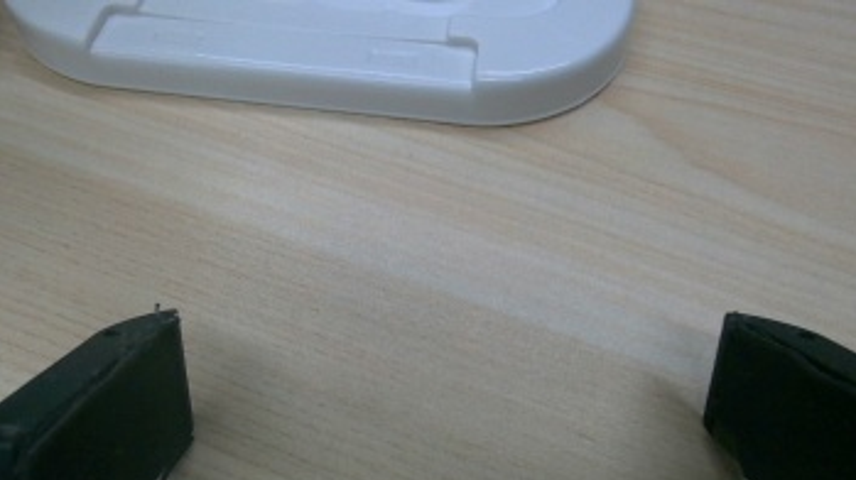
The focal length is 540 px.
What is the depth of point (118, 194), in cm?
12.2
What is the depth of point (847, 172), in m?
0.12
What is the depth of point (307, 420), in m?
0.10
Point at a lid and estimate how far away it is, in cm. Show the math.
Pixel: (371, 47)
Edges: (42, 62), (621, 62)
Size in the image = 621 − 42 = 579 px
True size ≈ 14.7 cm
Depth = focal length × true size / size in the image = 540 × 14.7 / 579 = 13.7 cm
